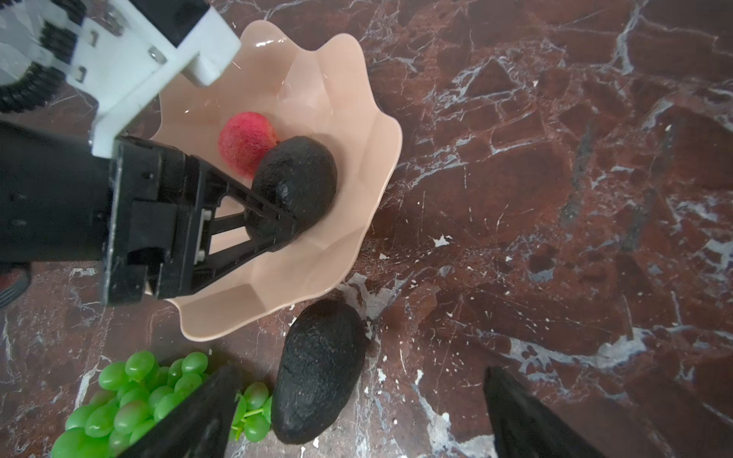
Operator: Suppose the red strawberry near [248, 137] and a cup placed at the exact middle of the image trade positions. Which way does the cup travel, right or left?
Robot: left
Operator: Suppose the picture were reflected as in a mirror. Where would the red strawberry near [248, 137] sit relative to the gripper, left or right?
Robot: right
